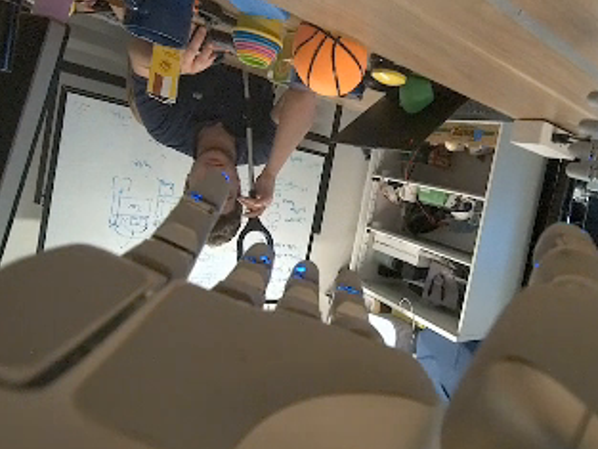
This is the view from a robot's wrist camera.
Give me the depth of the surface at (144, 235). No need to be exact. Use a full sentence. In this image, the depth of the surface at (144, 235) is roughly 2.0 meters.
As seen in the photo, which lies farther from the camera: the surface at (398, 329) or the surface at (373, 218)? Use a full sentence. Of the surface at (398, 329) and the surface at (373, 218), the one sitting further away is the surface at (373, 218).
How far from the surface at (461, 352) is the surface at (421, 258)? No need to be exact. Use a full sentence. From the surface at (421, 258) to the surface at (461, 352) it is 0.5 meters.
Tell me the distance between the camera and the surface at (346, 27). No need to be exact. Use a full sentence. The surface at (346, 27) appears at a camera distance of 0.5 meters.
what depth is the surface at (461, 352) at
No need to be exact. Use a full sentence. Looking through the camera, the surface at (461, 352) is about 2.0 meters away.
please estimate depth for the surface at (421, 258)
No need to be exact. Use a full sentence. The camera is separated from the surface at (421, 258) by 2.2 meters.
